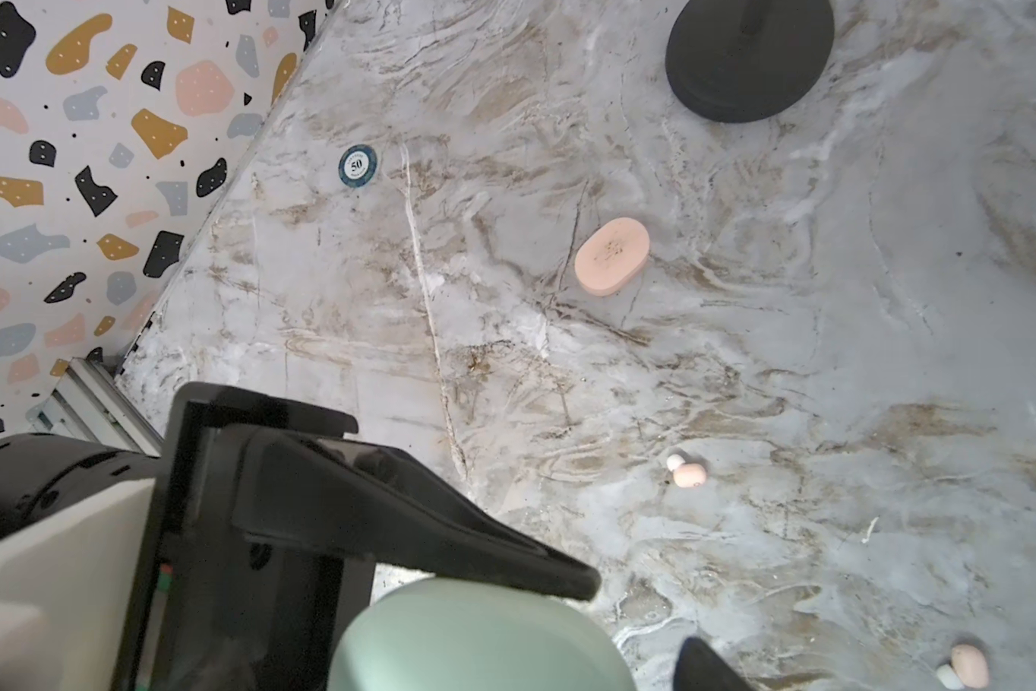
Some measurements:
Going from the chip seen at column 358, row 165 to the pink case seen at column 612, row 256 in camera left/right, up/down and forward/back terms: 214 millimetres to the right, 108 millimetres down and 113 millimetres back.
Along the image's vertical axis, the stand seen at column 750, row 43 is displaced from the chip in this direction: up.
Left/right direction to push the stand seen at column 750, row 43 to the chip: left.
